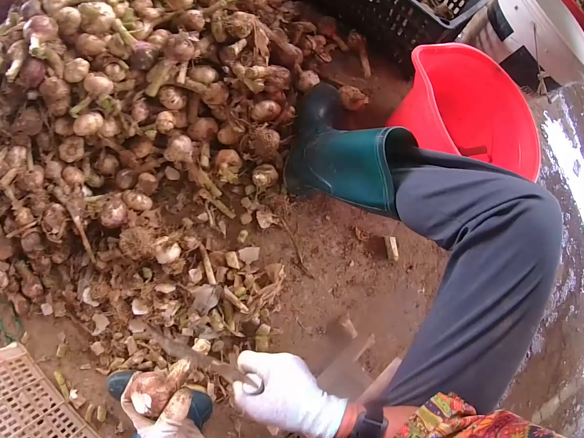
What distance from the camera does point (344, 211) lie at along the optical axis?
611 millimetres

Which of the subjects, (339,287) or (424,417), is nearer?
(424,417)

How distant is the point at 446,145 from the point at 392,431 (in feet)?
1.20

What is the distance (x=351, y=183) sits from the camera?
17.49 inches

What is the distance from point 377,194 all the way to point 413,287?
315 mm

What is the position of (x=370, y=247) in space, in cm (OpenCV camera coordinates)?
(16.3, 5.6, 61.3)

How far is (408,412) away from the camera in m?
0.27

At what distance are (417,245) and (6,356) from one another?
1047mm

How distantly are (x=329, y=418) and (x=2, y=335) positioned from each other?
2.976 feet

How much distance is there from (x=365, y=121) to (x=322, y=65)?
16.4cm

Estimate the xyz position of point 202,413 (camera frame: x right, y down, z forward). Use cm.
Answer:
(-15.7, 36.0, 46.0)

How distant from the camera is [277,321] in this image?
1.871ft

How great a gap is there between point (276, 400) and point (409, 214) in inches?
10.80

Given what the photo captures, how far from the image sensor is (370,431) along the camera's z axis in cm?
26.1

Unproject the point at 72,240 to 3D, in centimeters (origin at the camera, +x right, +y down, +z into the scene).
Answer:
(-46.3, 3.4, 52.0)

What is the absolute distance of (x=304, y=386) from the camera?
0.968 ft

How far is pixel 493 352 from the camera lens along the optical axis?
0.27 m

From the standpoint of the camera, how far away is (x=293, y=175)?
549 mm

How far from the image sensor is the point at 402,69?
63.7 centimetres
